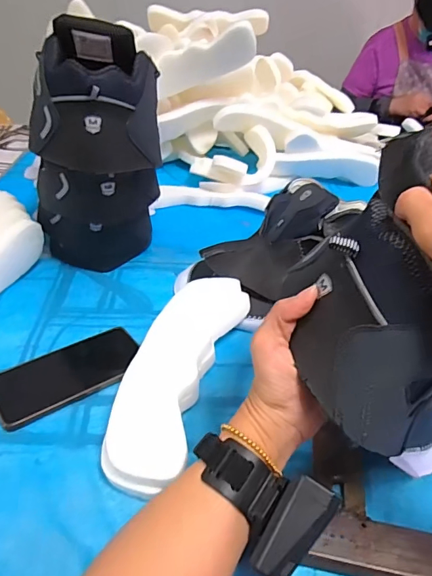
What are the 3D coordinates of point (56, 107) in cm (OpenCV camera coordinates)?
(-17.7, -20.1, 48.8)

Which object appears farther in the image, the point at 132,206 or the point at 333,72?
the point at 333,72

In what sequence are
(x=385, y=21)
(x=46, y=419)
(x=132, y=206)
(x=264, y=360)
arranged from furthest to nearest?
(x=385, y=21) → (x=132, y=206) → (x=46, y=419) → (x=264, y=360)

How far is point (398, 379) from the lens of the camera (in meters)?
0.288

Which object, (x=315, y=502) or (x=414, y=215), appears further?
(x=315, y=502)

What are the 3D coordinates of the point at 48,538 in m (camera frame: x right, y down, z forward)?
(-0.132, 0.197, 0.345)

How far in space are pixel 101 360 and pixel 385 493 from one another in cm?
52.1

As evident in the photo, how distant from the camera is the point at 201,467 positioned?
318 millimetres

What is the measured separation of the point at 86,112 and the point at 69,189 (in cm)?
10.4

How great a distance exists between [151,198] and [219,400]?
30.8 centimetres

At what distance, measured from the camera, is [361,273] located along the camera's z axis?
0.955 ft

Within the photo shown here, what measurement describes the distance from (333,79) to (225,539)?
7.986ft

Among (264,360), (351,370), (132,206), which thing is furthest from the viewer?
(132,206)

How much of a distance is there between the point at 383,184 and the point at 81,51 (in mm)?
410

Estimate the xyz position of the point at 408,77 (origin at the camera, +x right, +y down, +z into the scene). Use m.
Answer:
(0.656, -0.721, 1.500)

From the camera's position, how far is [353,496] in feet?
1.279

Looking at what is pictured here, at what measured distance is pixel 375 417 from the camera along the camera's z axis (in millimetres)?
294

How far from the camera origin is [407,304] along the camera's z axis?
274mm

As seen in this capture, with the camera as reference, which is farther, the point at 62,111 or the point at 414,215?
the point at 62,111

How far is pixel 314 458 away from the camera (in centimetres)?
40.8

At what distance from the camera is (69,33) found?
51.8 cm

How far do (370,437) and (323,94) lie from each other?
92.3cm

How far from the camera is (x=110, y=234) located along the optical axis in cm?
62.8
